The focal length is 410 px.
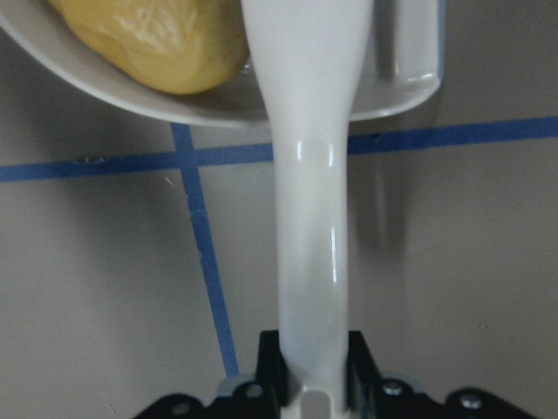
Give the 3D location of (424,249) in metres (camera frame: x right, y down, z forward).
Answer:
(0.078, 0.021, 0.220)

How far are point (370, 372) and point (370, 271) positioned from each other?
0.353ft

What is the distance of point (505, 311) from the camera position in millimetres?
232

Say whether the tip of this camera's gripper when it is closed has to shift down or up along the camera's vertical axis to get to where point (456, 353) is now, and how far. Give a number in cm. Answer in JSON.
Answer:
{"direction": "down", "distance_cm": 3.0}

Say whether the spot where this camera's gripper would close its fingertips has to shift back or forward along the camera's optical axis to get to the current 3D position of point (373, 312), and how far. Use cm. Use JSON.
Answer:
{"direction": "forward", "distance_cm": 8.1}

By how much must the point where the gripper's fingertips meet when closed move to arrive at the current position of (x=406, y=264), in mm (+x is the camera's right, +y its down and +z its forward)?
(58, -28, 65)

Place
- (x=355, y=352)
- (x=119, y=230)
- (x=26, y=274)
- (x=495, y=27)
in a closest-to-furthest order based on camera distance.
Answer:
(x=355, y=352) → (x=495, y=27) → (x=119, y=230) → (x=26, y=274)

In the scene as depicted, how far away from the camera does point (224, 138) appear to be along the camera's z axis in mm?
206

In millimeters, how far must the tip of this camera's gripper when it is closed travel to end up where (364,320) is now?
94

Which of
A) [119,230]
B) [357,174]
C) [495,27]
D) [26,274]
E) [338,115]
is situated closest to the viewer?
[338,115]

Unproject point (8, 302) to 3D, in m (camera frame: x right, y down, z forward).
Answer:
(-0.184, 0.062, 0.272)

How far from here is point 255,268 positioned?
9.37 inches

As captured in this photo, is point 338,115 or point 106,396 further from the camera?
point 106,396

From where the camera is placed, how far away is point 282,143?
120 millimetres

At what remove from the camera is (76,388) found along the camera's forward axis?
0.302 meters

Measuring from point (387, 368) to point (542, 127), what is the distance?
16.7 cm

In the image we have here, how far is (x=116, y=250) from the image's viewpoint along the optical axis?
24.4 cm

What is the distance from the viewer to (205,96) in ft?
0.574

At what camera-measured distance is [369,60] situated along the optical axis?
0.176 m

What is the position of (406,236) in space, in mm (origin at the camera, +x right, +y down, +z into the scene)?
(68, 14, 218)

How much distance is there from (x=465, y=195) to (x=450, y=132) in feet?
0.113

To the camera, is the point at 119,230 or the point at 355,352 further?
the point at 119,230

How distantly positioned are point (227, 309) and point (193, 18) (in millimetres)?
171

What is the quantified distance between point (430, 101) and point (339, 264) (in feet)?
0.348

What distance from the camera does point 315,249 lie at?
12.1 centimetres

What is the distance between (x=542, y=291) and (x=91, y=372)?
29.9cm
